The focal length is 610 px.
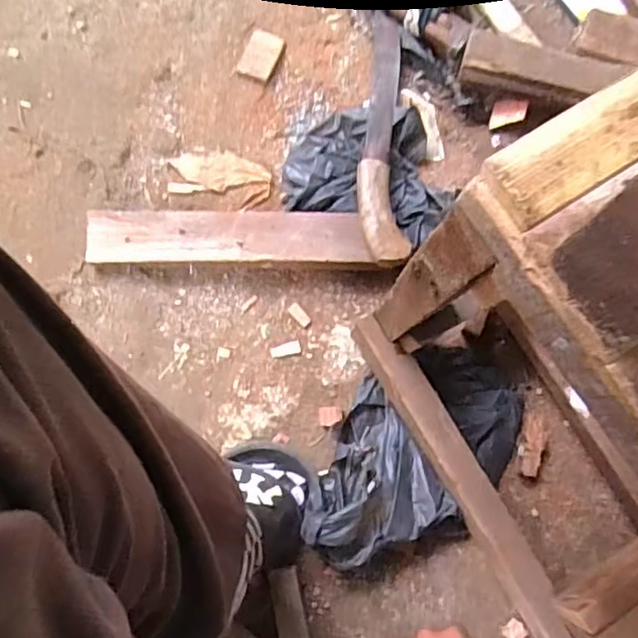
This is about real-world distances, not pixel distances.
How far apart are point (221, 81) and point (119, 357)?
0.353 meters

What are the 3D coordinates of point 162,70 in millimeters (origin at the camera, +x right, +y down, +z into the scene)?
(-189, -301, 733)

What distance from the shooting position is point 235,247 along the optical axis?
2.123 feet

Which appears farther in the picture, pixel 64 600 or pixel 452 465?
pixel 452 465

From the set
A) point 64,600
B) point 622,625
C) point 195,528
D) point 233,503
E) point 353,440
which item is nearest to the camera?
point 64,600

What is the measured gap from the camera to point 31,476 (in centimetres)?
15.2

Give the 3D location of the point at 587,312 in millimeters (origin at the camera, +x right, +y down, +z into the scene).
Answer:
(113, -3, 254)

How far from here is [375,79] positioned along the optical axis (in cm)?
71.5

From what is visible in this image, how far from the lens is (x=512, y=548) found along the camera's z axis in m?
0.573

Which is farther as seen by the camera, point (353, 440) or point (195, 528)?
point (353, 440)

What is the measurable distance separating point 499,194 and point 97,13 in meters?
0.678

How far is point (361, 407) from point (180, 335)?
0.214 meters

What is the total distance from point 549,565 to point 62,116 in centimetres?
74.6

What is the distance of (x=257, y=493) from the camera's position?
22.31 inches

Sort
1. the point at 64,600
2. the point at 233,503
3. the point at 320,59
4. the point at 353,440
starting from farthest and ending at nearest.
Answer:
the point at 320,59, the point at 353,440, the point at 233,503, the point at 64,600

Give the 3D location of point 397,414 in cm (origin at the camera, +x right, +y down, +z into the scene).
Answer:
(8.4, 10.2, 64.7)

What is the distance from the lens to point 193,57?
73.8cm

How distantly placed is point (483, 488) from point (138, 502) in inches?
16.61

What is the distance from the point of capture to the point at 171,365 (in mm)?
661

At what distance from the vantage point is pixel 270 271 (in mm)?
685

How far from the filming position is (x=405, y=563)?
63.3cm

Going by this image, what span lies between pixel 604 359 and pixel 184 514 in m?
0.220
